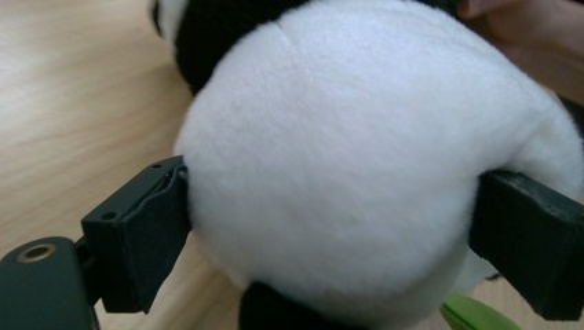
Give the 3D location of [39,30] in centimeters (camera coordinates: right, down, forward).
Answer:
(-17.3, -9.2, 20.3)

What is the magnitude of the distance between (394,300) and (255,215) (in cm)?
4.3

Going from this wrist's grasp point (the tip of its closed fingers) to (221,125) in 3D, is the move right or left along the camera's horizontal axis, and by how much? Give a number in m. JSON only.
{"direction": "left", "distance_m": 0.031}

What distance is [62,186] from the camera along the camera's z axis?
5.53 inches

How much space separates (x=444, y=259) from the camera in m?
0.08

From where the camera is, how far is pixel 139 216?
2.59 inches

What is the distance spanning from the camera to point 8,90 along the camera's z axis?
166 millimetres

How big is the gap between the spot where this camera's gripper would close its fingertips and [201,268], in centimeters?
6.8

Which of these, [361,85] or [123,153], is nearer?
[361,85]

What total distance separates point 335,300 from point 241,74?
71 millimetres

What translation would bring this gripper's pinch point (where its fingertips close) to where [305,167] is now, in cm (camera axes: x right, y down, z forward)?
(-0.6, -0.7, -3.8)

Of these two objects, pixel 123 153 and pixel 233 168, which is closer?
pixel 233 168

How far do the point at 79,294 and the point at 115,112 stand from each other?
0.512ft

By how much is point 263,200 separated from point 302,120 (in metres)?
0.02

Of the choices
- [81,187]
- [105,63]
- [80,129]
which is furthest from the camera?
[105,63]

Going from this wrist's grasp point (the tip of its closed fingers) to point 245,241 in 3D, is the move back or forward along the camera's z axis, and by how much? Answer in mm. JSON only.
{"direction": "back", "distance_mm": 29}

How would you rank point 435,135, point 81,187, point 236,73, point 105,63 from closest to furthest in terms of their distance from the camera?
point 435,135 → point 236,73 → point 81,187 → point 105,63

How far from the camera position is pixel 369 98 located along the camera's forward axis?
75 millimetres

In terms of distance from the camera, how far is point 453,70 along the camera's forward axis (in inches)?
2.94

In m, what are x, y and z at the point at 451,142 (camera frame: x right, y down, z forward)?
(0.038, -0.005, 0.071)

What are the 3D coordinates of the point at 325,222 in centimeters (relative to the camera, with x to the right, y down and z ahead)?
(0.8, 1.4, 7.5)

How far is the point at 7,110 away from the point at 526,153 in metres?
0.23

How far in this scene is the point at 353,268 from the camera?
0.250 feet

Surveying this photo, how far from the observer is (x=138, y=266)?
0.215ft

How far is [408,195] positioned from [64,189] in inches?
5.98

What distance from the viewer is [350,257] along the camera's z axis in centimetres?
7.6

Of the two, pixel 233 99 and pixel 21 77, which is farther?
pixel 21 77
